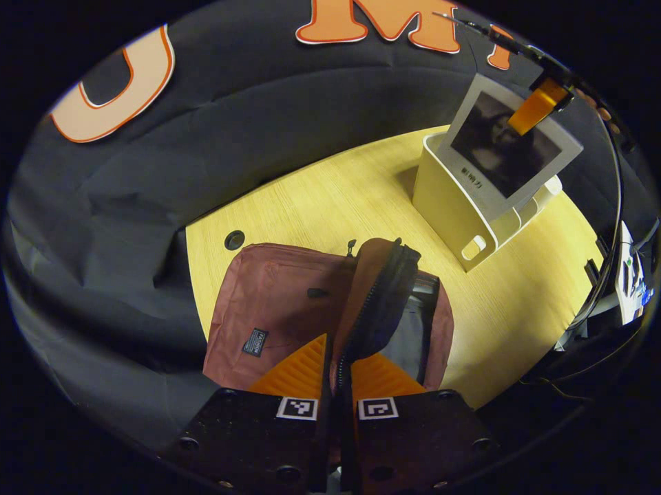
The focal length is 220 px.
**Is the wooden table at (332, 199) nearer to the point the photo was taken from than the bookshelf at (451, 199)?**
No.

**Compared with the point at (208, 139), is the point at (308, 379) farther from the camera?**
No.

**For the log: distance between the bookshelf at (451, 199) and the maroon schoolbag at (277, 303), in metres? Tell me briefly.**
Somewhere around 0.357 metres.

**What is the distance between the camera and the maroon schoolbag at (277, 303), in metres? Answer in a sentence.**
It's 0.337 metres away.

